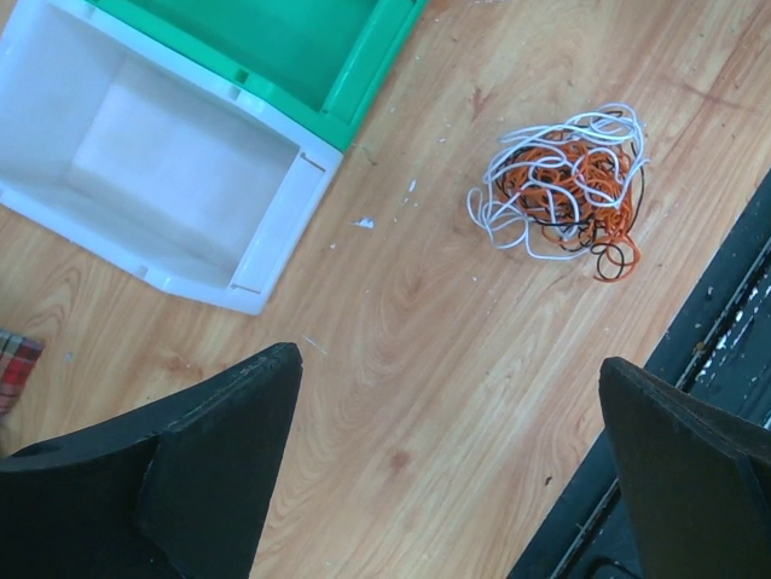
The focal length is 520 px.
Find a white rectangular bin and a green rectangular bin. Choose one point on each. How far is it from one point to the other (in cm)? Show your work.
White rectangular bin: at (111, 140), depth ≈ 35.8 cm
Green rectangular bin: at (303, 50), depth ≈ 35.8 cm
Offset in the image plane ≈ 14.8 cm
Depth offset = 35.8 - 35.8 = 0.0 cm
Straight-line distance = √(offset in the image plane² + depth offset²) = √(14.8² + 0.0²) = 14.8 cm
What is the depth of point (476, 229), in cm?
37.2
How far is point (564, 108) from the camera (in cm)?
36.8
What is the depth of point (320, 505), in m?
0.38
